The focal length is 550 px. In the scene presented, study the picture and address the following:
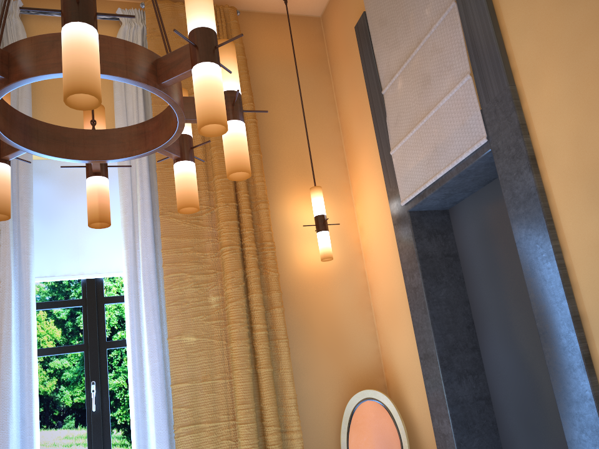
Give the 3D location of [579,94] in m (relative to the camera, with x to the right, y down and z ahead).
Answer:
(1.09, -0.51, 2.16)

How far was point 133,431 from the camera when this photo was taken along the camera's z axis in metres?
3.23

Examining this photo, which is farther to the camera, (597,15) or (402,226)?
(402,226)

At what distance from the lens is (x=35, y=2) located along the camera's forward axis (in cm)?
401

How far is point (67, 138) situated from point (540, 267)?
198 cm

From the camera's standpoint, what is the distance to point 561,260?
2.25m

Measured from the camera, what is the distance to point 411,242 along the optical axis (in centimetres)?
336

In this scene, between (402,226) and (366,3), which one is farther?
(366,3)

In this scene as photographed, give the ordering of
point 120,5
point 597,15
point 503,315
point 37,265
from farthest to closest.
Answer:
point 120,5
point 37,265
point 503,315
point 597,15

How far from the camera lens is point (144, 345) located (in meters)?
3.37

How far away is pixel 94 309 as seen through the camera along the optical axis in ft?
12.1

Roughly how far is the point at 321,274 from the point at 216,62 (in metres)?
2.51

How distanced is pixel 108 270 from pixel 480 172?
248cm

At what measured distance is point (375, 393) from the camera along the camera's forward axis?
141 inches

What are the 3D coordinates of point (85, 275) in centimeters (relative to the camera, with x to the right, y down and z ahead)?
(-143, 35, 371)

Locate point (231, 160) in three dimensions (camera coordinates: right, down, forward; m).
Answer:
(-0.23, -0.22, 1.92)

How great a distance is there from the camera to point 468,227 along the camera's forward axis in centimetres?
329

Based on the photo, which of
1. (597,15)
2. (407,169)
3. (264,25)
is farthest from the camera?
(264,25)

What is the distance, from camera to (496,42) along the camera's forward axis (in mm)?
2556

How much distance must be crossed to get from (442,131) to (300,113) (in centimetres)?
162

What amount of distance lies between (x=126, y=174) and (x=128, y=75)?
7.06 ft

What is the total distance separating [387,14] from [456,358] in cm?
217
